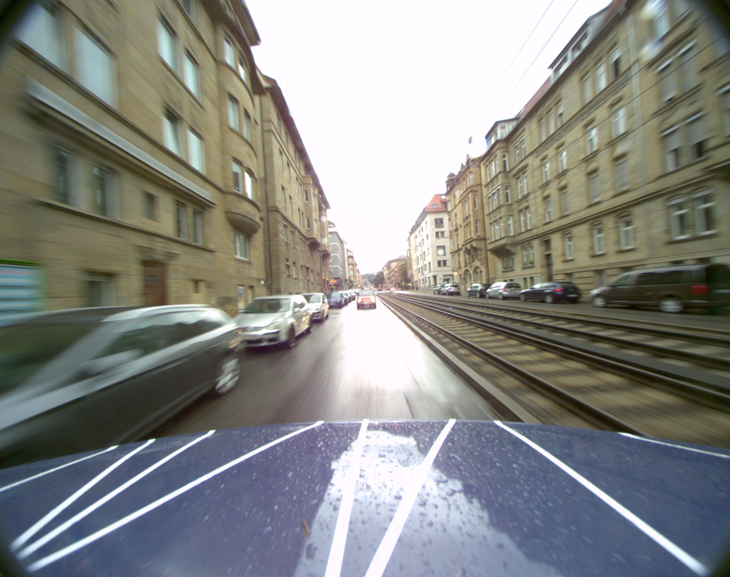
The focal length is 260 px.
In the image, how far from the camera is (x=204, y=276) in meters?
10.5

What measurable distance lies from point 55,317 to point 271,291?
14675mm

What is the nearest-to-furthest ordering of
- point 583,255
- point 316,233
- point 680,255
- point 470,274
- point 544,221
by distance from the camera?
point 680,255
point 583,255
point 544,221
point 316,233
point 470,274

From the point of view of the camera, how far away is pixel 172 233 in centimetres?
915

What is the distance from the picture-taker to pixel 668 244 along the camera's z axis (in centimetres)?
1364

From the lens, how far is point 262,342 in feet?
20.5

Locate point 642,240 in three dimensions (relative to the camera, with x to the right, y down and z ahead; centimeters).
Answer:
(1618, -299, 1504)

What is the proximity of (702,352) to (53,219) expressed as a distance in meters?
14.0

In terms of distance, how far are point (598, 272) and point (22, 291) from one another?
87.4 ft

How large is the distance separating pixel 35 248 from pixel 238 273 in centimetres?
844

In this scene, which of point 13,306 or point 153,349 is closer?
point 153,349

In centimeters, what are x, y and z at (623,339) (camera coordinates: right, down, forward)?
(675, 127, 673)

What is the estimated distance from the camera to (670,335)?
6480 mm

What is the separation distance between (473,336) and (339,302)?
1487cm

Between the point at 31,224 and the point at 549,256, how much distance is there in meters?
29.7

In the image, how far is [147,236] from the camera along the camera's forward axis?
25.6 feet

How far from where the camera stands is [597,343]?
6.02 metres

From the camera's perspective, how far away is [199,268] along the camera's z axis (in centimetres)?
1022

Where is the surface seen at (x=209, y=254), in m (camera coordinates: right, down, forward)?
(-6.67, -1.56, 10.88)

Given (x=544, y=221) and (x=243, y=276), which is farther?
(x=544, y=221)

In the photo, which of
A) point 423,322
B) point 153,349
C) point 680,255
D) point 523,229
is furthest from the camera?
point 523,229

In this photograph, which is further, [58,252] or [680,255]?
[680,255]

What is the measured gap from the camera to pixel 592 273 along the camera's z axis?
18436 mm
